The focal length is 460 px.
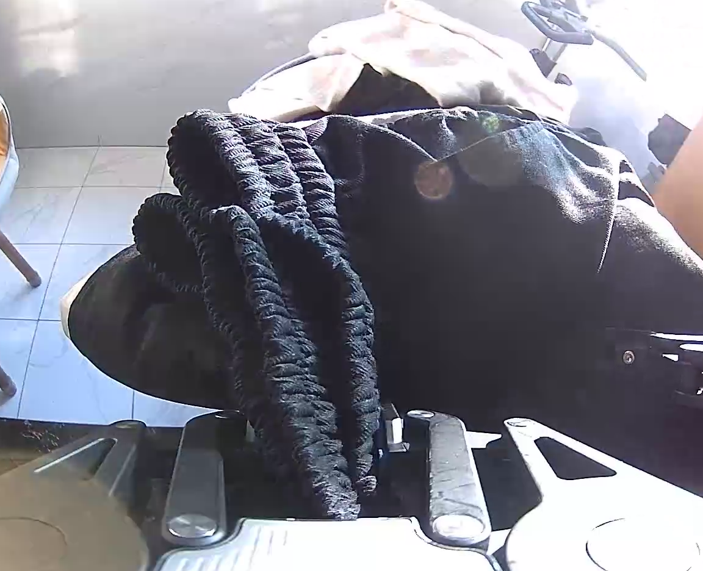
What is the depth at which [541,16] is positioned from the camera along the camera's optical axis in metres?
1.039

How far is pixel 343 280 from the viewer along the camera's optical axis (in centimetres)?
10.6

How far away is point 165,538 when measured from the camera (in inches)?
2.23

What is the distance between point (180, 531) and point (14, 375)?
4.296 feet

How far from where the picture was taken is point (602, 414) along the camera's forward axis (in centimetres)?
15.2

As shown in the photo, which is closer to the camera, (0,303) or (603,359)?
(603,359)

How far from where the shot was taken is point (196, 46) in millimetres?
1388

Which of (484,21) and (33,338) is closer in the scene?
(33,338)

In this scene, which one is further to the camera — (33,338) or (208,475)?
(33,338)

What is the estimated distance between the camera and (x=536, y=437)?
9.1cm

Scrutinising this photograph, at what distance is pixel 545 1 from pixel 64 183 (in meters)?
1.796

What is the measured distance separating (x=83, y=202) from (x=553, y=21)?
168.2 centimetres

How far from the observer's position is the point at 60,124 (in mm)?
1500

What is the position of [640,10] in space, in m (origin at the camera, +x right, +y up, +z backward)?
(1.046, 0.967, -1.142)

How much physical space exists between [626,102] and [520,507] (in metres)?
1.616

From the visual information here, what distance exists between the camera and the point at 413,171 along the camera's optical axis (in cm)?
13.7

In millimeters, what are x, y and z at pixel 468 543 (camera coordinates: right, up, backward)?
(18, -39, -59)

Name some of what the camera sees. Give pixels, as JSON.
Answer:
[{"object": "elastic waistband", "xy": [274, 272]}]
